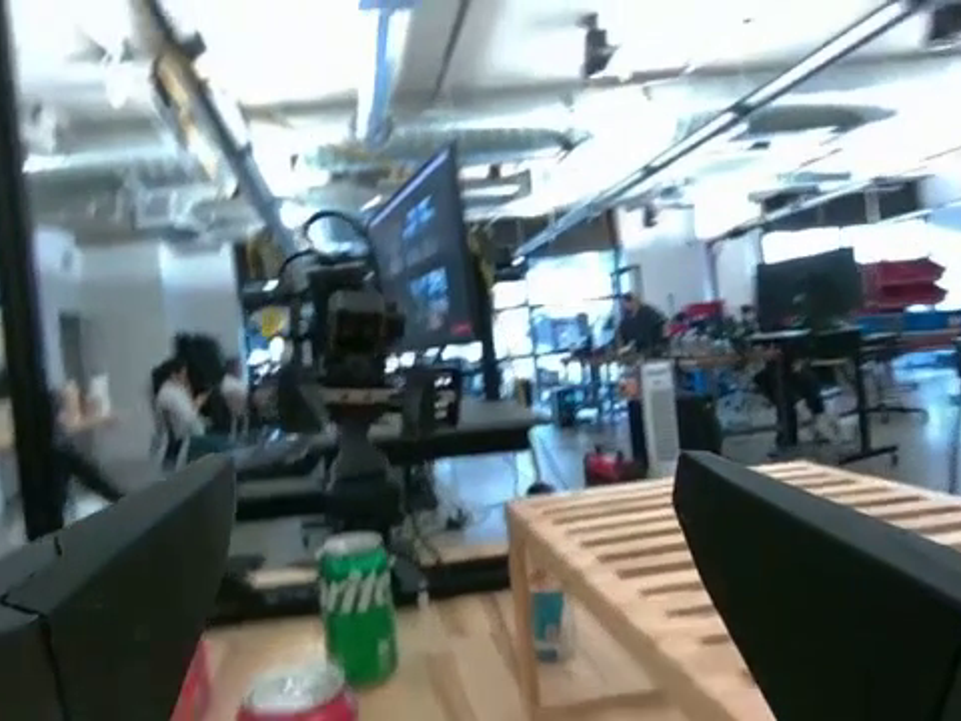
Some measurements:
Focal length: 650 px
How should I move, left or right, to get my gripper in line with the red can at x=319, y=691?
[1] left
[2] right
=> [1] left
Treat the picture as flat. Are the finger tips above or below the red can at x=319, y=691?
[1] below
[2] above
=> [2] above
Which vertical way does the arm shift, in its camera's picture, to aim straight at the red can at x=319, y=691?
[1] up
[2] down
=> [2] down
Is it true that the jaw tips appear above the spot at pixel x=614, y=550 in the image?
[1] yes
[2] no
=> [1] yes
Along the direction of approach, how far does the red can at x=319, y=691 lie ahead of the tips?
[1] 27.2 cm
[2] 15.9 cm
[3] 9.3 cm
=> [2] 15.9 cm
